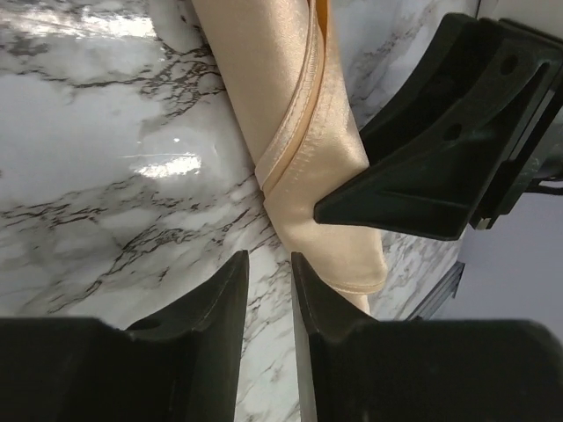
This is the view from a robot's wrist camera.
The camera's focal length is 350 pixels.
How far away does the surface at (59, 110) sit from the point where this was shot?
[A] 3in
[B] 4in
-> B
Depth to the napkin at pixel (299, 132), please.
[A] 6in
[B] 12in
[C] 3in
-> A
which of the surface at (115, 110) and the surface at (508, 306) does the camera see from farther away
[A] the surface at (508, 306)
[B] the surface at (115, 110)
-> A
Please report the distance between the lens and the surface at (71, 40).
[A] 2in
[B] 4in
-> B
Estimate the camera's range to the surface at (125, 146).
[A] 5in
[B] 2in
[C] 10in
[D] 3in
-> A
